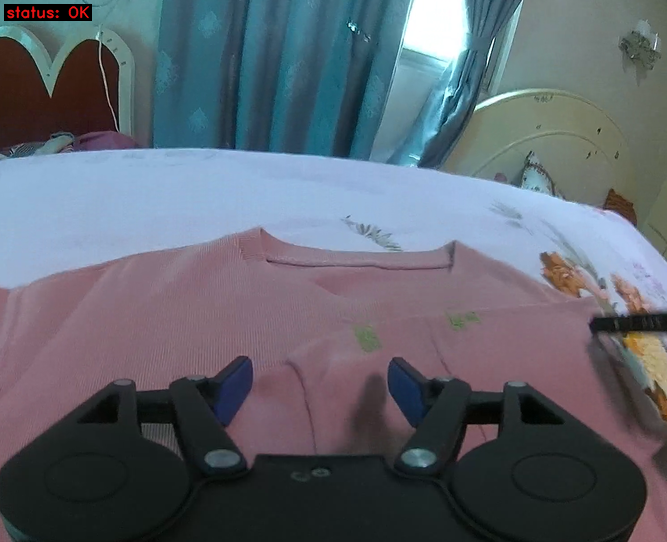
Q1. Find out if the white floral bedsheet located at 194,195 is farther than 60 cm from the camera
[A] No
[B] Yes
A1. A

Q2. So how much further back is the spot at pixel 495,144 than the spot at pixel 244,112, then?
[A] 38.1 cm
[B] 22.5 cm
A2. B

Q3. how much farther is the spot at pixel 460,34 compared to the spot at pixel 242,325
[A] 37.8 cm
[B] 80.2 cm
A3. B

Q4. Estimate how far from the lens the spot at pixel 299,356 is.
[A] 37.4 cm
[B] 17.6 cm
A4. B

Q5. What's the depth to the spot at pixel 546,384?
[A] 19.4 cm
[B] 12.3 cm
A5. A

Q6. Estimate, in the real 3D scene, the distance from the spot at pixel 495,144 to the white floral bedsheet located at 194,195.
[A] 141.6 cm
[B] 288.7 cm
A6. A

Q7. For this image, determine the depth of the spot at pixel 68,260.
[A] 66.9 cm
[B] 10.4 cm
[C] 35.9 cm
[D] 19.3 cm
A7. D

